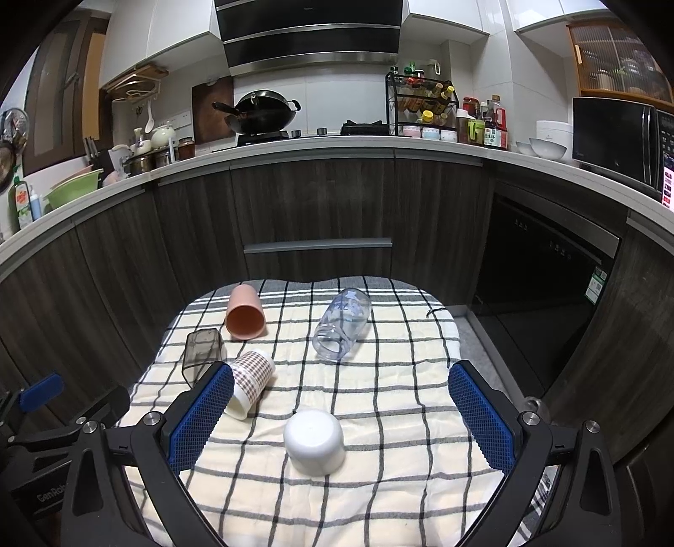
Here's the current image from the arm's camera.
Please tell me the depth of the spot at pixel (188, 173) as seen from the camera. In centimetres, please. Approximately 80.4 centimetres
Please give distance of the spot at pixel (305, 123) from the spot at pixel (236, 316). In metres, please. Approximately 1.224 metres
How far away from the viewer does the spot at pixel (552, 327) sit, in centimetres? Approximately 57.1 centimetres
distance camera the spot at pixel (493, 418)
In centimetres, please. Approximately 6.6 centimetres
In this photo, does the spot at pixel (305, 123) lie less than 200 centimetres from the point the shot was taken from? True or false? True
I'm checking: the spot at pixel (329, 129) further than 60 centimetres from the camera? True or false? True
